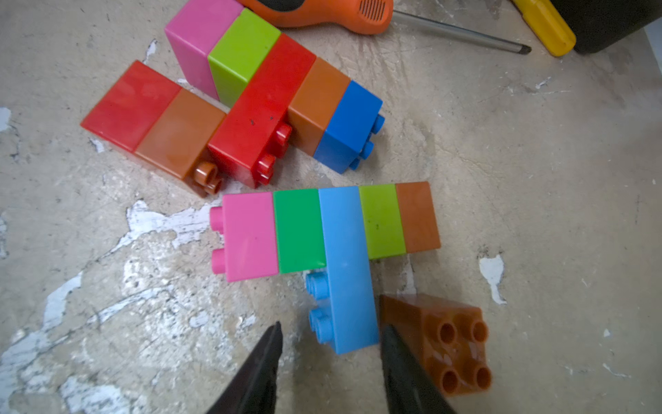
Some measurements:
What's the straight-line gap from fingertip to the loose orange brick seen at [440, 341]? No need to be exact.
4 centimeters.
